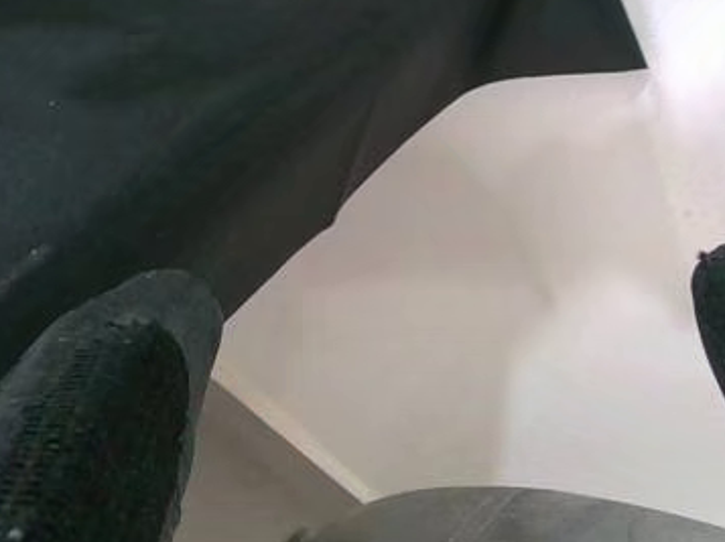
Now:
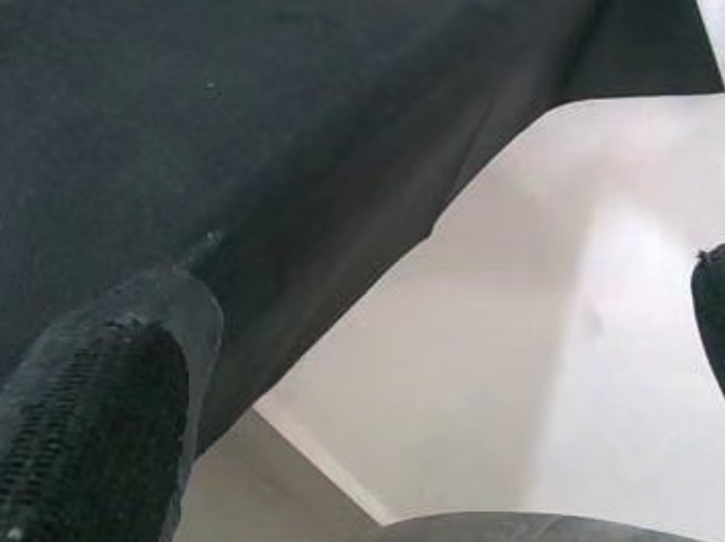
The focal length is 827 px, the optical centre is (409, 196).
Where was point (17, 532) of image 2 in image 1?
on the gripper
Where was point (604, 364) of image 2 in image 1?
[560, 343]
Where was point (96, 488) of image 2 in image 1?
on the gripper
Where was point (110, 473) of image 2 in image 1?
on the gripper
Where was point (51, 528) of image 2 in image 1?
on the gripper
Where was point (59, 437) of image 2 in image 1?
on the gripper
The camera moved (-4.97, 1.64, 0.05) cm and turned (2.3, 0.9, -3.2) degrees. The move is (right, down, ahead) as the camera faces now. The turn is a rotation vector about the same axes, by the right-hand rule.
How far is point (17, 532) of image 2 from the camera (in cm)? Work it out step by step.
In image 1: it moves with the camera, so can't triangulate
Depth ~ 5.9 cm
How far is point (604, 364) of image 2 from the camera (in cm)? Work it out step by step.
In image 1: (560, 343)
Lens distortion: small
Corrected for the turn = (560, 343) rotated by (-2.3, -0.9, 3.2) degrees = (538, 385)
Shift in x = 538 - 604 = -66 px
Pixels from centre = 538 - 409 = 129 px
Depth = (focal length * move right - pixels from centre * move ahead) / shift = (827 * (-4.97) - 129 * 0.05) / (-66) = (-4110.19 - 6.45) / (-66) = -4116.64 / (-66) = 62.4 cm
